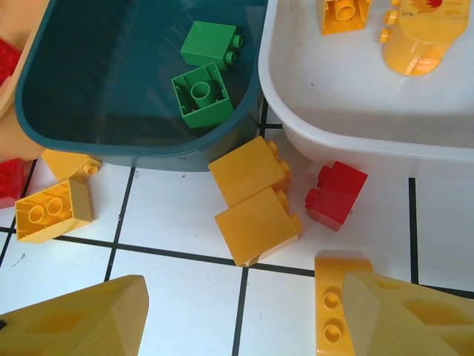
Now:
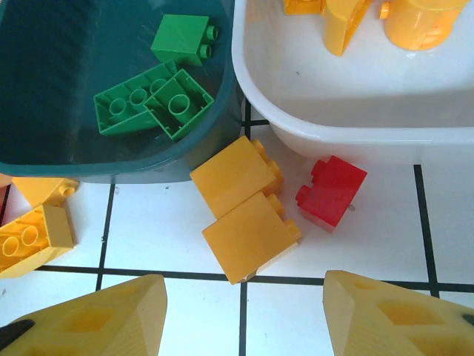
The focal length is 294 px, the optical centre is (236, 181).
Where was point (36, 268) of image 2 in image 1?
[55, 237]
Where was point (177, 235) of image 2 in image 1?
[188, 220]
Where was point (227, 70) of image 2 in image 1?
[253, 77]
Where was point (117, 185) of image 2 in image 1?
[137, 168]
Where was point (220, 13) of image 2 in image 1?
[246, 24]
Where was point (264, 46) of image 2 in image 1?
[285, 57]
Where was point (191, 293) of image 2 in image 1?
[196, 273]
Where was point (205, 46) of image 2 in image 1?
[231, 53]
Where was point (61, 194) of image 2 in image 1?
[85, 172]
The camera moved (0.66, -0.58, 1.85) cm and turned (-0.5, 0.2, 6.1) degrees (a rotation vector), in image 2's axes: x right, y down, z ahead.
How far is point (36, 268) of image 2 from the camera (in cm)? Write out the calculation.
In image 1: (55, 237)
Lens distortion: small
Without the rotation = (55, 237) rotated by (0.5, -0.2, -6.1) degrees = (61, 253)
Disparity in x = 61 − 36 = 25 px
Pixels from centre = 61 − 236 = -175 px
Depth = (focal length × move right − pixels from centre × move ahead) / disparity = (294 × 0.66 − (-175) × 1.85) / 25 = (194.04 − (-323.75)) / 25 = 517.79 / 25 = 20.7 cm
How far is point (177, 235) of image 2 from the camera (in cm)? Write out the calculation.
In image 1: (188, 220)
Lens distortion: small
Without the rotation = (188, 220) rotated by (0.5, -0.2, -6.1) degrees = (191, 222)
Disparity in x = 191 − 177 = 14 px
Pixels from centre = 191 − 236 = -45 px
Depth = (focal length × move right − pixels from centre × move ahead) / disparity = (294 × 0.66 − (-45) × 1.85) / 14 = (194.04 − (-83.25)) / 14 = 277.29 / 14 = 19.8 cm
